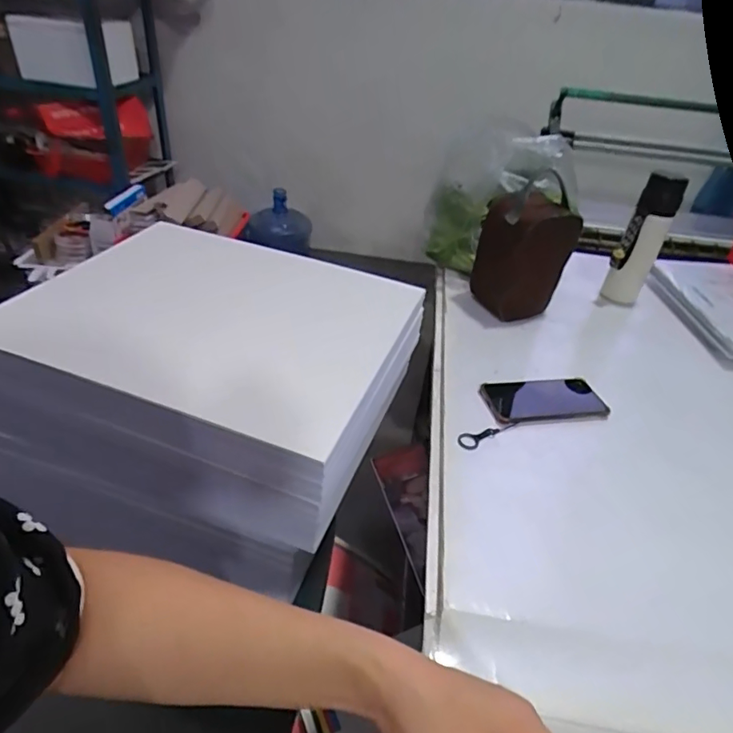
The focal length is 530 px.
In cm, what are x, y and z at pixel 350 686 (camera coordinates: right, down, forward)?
(-1.0, 18.6, 30.6)

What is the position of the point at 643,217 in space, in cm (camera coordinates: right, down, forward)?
(50.2, -27.0, 95.1)

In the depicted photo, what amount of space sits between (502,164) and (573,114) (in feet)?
2.823

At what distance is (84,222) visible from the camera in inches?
62.61

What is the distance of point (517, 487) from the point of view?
679mm

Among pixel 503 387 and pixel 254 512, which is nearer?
pixel 254 512

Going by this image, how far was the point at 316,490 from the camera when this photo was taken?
472 millimetres

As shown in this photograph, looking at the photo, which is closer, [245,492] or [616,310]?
[245,492]

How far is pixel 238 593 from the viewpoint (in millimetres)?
342

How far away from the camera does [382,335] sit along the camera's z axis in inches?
31.59

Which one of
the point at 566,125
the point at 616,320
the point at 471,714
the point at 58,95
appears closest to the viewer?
the point at 471,714

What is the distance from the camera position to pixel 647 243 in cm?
97.2

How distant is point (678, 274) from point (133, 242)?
3.216 feet

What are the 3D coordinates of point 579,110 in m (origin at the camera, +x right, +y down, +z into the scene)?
(0.647, -0.778, 1.594)

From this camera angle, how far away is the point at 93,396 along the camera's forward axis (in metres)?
0.505

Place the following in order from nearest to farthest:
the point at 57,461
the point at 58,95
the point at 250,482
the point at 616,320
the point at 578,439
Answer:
the point at 250,482 → the point at 57,461 → the point at 578,439 → the point at 616,320 → the point at 58,95

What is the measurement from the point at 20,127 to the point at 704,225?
8.471 feet

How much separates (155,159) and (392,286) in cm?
197.2

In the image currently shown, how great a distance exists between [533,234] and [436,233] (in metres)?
0.255

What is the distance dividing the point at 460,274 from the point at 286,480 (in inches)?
28.45

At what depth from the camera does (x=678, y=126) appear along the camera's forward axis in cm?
163.2

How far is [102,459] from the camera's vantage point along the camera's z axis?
57.9 centimetres

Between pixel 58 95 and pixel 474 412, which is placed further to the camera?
pixel 58 95
